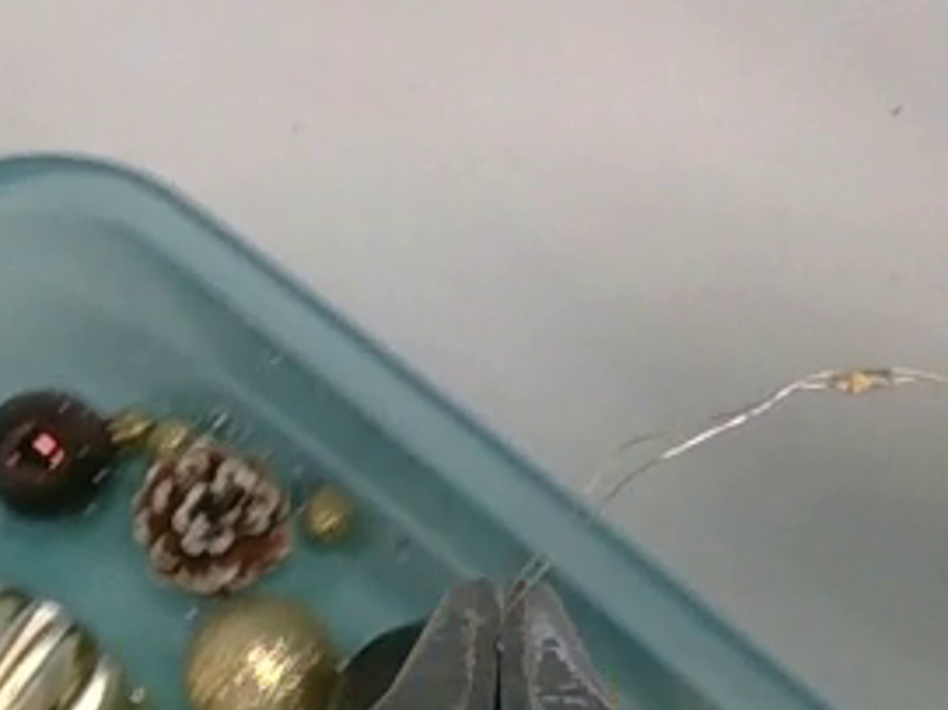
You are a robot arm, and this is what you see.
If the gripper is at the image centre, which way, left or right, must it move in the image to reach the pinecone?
Left

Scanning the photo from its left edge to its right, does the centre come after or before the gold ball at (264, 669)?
After

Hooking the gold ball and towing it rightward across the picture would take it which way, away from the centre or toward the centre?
Toward the centre

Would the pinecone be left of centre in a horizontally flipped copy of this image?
No

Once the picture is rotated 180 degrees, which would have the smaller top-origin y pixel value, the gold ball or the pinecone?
The gold ball

